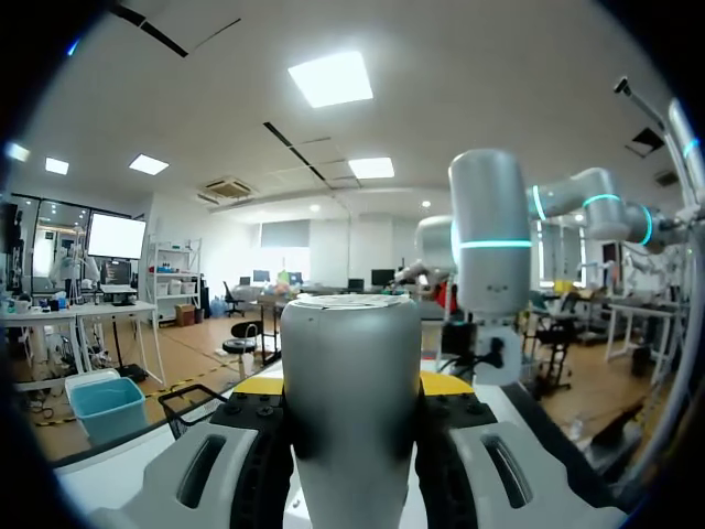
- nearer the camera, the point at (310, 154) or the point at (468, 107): The point at (468, 107).
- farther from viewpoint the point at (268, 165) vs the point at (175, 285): The point at (175, 285).
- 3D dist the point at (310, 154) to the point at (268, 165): 2.3 feet.
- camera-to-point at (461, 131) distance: 6.9 feet.
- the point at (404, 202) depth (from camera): 14.3 feet.
